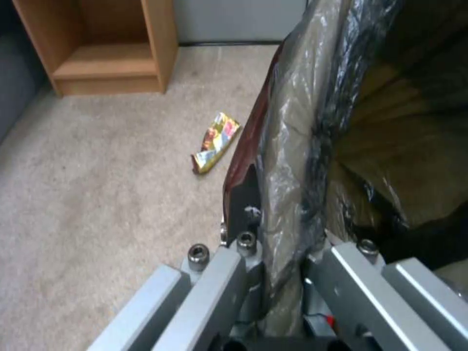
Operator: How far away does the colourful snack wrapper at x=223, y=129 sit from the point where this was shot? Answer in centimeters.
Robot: 70.1 centimeters
